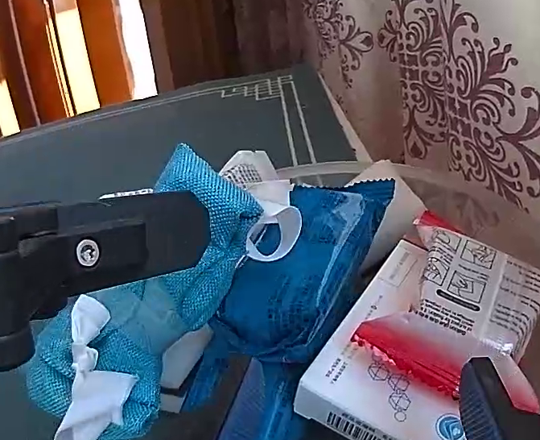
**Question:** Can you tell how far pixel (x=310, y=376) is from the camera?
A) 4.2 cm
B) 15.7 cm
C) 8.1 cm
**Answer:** B

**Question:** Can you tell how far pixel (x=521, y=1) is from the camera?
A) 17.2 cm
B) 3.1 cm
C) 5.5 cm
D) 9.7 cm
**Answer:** A

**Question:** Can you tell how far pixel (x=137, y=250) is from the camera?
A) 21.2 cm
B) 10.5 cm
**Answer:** B

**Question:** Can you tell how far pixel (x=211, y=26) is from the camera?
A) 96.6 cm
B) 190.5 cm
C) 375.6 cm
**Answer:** A

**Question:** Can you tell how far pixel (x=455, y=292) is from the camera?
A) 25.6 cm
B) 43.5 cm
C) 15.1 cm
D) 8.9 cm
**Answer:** C

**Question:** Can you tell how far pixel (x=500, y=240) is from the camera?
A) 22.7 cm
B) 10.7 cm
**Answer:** A

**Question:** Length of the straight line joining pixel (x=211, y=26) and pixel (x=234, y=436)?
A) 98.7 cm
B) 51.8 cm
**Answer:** A

